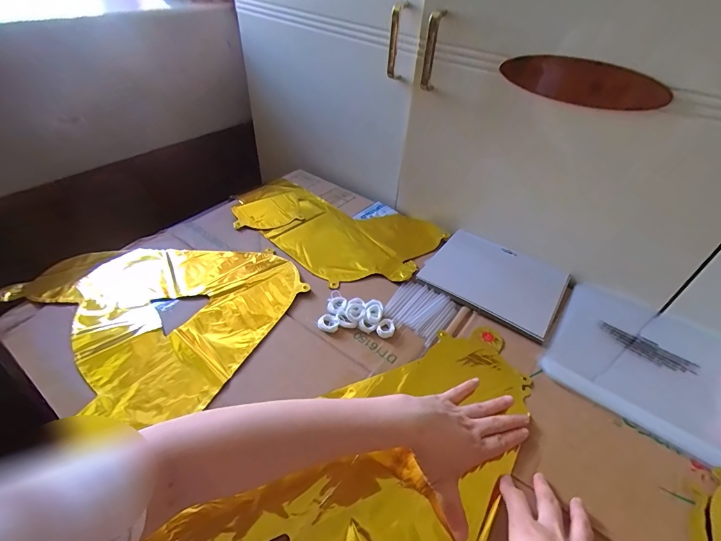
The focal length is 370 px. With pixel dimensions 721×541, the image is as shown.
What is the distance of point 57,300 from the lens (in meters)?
0.51

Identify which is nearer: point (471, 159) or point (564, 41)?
point (471, 159)

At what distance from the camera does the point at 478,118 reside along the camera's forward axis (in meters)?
0.61

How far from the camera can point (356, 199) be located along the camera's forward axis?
0.76 m

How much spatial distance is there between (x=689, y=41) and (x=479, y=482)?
1314mm

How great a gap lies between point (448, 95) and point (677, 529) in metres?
0.60

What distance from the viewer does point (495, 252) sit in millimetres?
633

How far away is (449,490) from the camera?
342 mm

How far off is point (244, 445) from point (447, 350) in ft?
0.92

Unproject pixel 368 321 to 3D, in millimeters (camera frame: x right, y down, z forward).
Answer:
(11, 69, 495)

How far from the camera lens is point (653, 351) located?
1.623 ft

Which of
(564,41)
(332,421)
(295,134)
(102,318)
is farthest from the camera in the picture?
(295,134)

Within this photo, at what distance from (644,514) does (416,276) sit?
36.3 cm

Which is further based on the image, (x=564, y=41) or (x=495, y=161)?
(x=564, y=41)

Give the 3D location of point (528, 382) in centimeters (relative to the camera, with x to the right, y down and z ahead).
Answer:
(20.8, 13.8, 45.2)

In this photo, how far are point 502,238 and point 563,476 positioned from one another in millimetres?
414

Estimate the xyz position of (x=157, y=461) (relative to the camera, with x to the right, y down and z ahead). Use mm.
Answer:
(-144, 136, 260)

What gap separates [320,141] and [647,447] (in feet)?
3.95

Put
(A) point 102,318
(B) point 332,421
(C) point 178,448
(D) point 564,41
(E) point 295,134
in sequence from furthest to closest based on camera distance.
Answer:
(E) point 295,134 > (D) point 564,41 > (A) point 102,318 > (B) point 332,421 > (C) point 178,448

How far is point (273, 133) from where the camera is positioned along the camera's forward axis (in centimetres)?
130.8

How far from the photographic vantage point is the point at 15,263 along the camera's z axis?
851 mm

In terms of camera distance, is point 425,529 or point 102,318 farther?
point 102,318

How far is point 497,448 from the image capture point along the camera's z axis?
0.38 m
